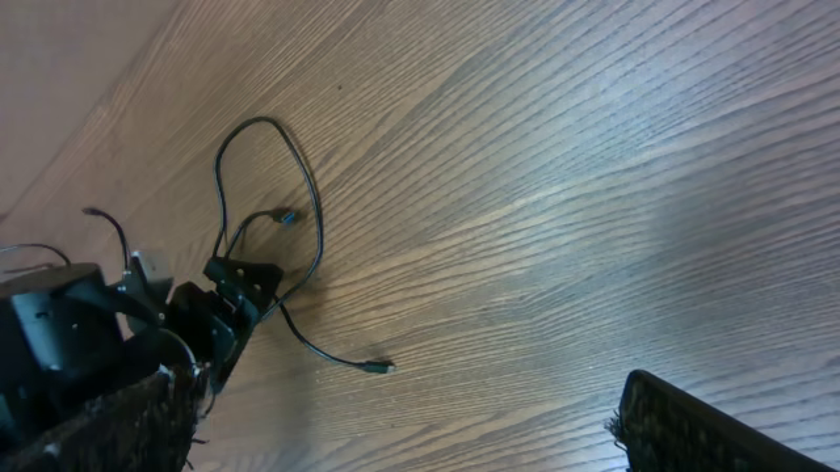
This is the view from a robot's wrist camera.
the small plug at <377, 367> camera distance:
427 millimetres
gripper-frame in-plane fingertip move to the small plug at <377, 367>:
Left by 41 millimetres / down by 228 millimetres
